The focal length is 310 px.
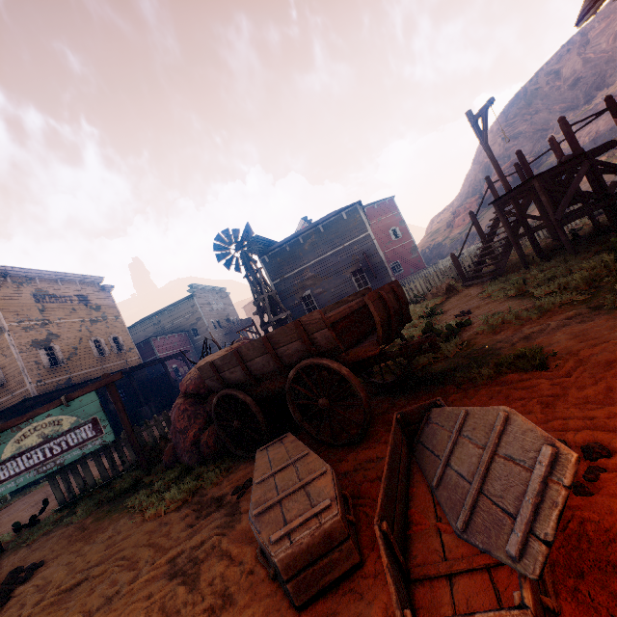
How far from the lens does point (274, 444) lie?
12.1 feet

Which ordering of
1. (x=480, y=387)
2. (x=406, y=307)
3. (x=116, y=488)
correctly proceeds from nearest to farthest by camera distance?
(x=480, y=387)
(x=406, y=307)
(x=116, y=488)

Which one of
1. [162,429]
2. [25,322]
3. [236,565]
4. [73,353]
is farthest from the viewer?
[73,353]

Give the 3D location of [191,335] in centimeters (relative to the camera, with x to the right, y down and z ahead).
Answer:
(-1615, 366, 4253)

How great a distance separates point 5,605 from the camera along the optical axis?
3527 mm

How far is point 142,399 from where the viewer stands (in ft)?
67.9

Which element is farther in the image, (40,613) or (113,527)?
(113,527)

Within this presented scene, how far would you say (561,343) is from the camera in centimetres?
369

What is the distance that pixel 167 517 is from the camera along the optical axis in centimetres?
409

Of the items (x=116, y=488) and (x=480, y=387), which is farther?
(x=116, y=488)

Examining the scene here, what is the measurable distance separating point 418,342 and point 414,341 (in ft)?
0.35

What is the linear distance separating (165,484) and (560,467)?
231 inches

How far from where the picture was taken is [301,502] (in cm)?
225

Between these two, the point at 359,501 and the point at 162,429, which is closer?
the point at 359,501

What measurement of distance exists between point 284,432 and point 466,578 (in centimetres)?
388

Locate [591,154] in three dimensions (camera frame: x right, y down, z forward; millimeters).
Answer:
(7732, -4202, 8430)

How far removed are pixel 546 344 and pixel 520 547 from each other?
3523 millimetres

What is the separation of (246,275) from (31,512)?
12.3 meters

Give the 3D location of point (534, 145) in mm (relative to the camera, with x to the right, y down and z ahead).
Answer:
(38725, -27991, 52844)

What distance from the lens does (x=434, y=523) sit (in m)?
2.03

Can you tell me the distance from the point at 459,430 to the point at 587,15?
975cm

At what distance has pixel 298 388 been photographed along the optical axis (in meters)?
3.94

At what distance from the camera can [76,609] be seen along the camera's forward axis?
2.72 m
